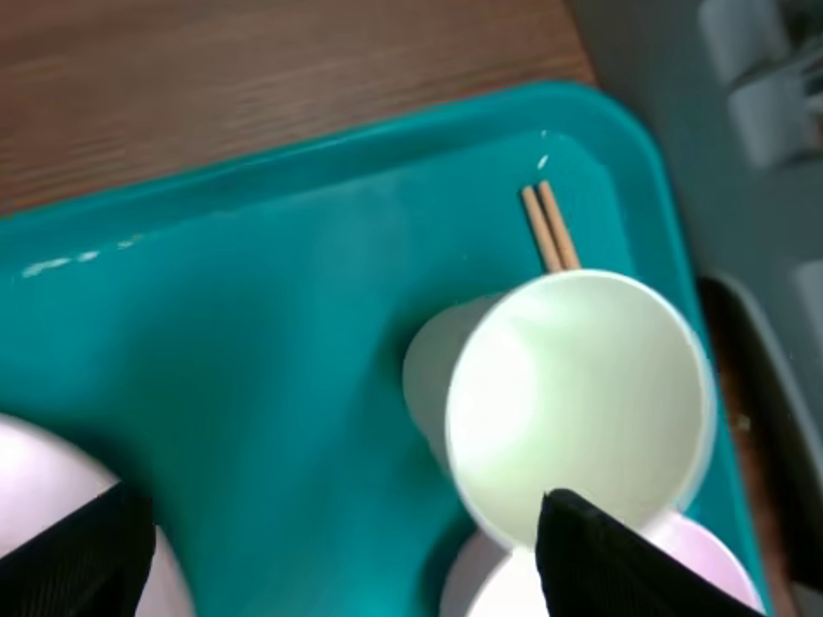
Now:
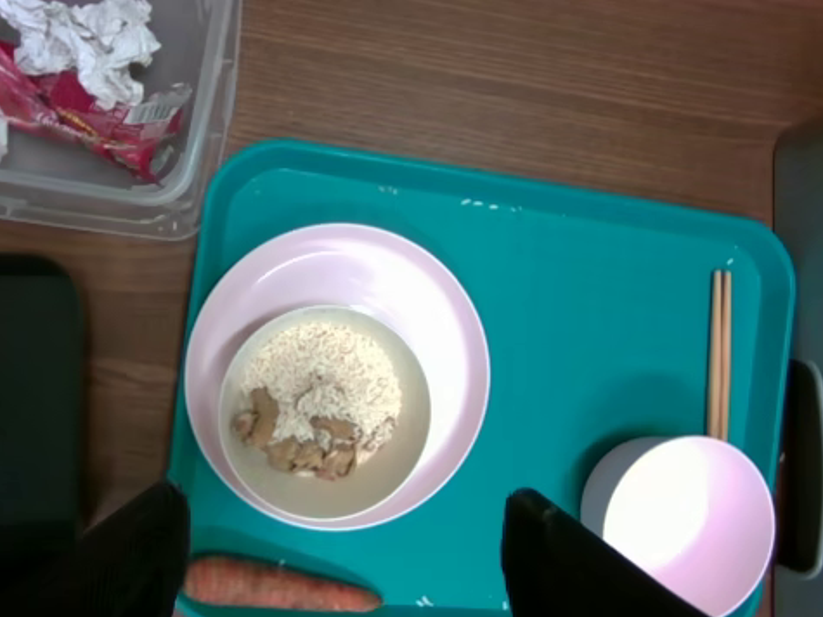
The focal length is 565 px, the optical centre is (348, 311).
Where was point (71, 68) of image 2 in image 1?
out of view
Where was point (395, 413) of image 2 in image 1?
out of view
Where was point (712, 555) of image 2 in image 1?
out of view
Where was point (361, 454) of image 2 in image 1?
out of view
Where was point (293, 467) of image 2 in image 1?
out of view
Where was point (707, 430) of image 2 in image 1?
hidden
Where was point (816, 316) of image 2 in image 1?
[709, 199]
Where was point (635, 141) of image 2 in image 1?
[300, 33]
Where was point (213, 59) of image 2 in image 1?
out of view
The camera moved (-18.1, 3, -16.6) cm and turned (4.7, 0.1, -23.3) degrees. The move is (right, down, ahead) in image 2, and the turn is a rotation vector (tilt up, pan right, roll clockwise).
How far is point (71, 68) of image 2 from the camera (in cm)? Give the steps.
Match in image 1: out of view, so can't triangulate
Depth ≈ 31.5 cm
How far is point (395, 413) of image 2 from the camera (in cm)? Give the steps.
Match in image 1: out of view, so can't triangulate
Depth ≈ 35.1 cm
